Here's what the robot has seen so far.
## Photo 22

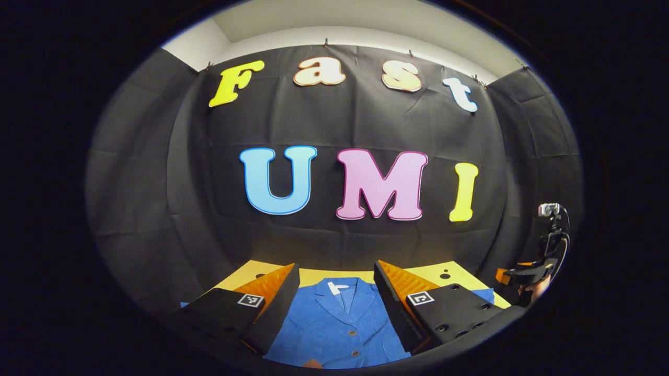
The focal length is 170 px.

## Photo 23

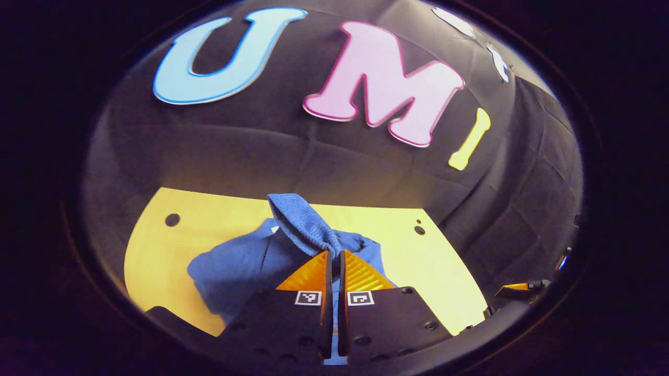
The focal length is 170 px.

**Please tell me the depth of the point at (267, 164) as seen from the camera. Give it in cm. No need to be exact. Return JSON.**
{"value_cm": 41}

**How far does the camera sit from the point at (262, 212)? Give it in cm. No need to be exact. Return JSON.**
{"value_cm": 48}

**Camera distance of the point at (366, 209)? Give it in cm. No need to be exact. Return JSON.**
{"value_cm": 61}

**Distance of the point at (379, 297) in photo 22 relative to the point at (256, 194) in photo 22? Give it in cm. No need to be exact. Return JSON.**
{"value_cm": 71}

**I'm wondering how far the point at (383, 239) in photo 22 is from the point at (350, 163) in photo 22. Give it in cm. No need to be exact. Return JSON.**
{"value_cm": 39}

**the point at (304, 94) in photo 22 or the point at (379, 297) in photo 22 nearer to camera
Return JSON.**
{"value": "point at (379, 297) in photo 22"}

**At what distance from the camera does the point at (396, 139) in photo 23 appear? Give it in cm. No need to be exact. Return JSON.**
{"value_cm": 40}

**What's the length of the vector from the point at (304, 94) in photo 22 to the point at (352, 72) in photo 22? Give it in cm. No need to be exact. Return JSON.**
{"value_cm": 27}

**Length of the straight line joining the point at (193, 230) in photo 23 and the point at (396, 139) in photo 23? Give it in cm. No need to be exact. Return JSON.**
{"value_cm": 63}

